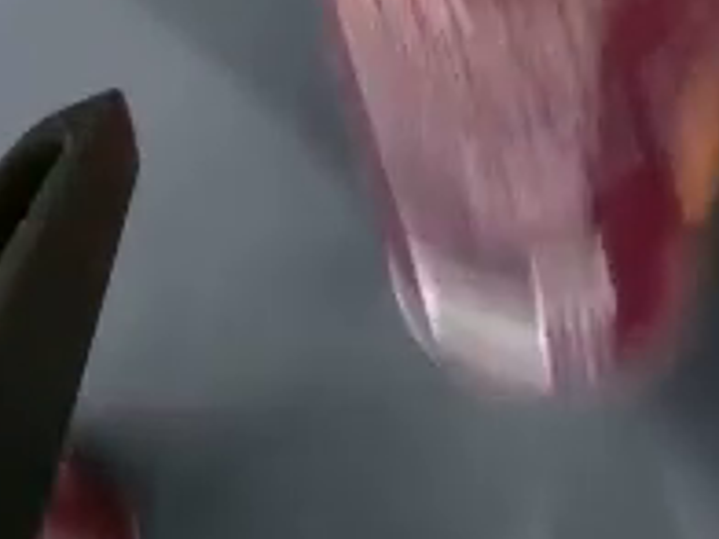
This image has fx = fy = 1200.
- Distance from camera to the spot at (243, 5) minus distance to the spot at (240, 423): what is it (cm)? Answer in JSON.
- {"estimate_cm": 4.6}
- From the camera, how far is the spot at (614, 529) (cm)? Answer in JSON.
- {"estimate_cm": 23.5}
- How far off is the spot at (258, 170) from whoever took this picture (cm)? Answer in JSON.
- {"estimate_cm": 28.2}
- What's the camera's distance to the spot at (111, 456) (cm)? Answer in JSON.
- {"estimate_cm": 25.9}
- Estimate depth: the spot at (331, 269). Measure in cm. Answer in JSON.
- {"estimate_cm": 26.8}
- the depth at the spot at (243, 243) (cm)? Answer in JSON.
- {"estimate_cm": 27.4}
